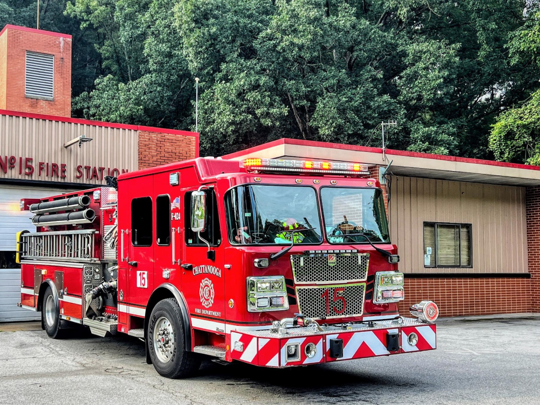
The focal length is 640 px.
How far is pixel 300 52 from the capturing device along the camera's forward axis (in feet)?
91.2

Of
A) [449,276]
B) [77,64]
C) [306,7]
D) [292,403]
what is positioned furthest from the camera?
[77,64]

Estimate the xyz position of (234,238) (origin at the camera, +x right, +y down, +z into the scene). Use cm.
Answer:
(-38, 38, 688)

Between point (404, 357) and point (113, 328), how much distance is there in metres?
4.23

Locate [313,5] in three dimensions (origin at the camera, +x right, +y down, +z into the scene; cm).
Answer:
(188, -865, 2832)

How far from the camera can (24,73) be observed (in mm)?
17581

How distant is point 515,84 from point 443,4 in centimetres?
573

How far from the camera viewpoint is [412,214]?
49.3 ft

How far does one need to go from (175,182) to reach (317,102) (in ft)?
68.9

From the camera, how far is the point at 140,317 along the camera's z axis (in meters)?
8.44

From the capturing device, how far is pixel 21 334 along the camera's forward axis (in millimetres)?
11653

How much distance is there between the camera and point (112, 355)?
944 cm

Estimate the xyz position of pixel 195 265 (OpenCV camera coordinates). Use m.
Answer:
(-0.86, 0.73, 7.44)

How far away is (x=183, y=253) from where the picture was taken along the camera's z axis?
7668mm

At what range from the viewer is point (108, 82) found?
31.9 metres

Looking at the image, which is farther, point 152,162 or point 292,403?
point 152,162

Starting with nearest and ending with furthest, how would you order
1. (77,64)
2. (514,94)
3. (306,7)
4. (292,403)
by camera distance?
(292,403) → (306,7) → (514,94) → (77,64)

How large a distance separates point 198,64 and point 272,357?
24.4m

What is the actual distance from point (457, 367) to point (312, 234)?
307 cm

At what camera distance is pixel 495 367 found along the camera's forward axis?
866cm

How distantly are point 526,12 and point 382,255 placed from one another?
28.4 meters

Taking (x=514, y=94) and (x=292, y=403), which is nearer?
(x=292, y=403)

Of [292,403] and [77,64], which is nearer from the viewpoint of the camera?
[292,403]
